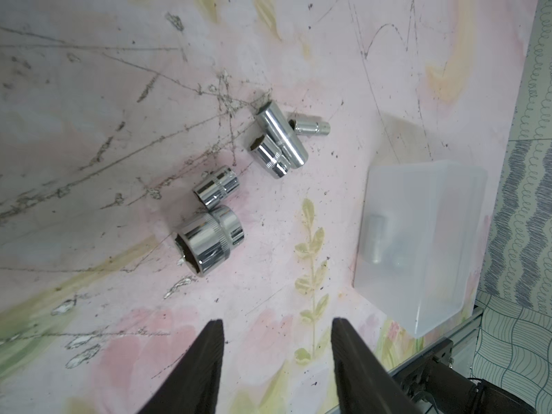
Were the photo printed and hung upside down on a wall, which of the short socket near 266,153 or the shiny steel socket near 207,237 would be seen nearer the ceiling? the shiny steel socket
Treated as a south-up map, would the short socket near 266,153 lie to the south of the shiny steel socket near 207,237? yes
